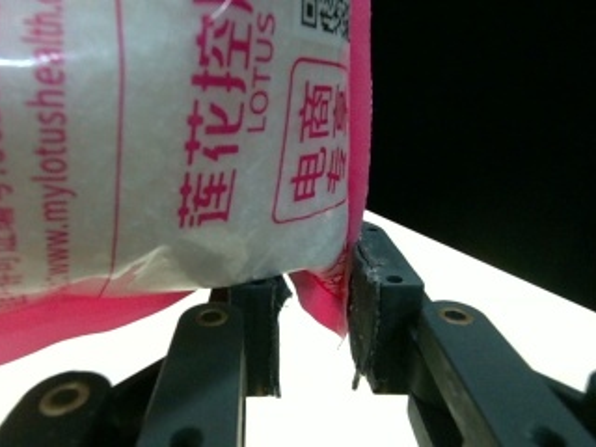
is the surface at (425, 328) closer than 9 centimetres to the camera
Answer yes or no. Yes.
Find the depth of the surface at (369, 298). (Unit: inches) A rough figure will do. About 3 inches.
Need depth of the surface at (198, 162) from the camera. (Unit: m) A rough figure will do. About 0.06 metres.
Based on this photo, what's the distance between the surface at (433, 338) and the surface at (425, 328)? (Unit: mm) About 3 millimetres.
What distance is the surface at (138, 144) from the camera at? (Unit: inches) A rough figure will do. About 2 inches.
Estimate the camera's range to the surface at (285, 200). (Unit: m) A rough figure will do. About 0.07 metres.
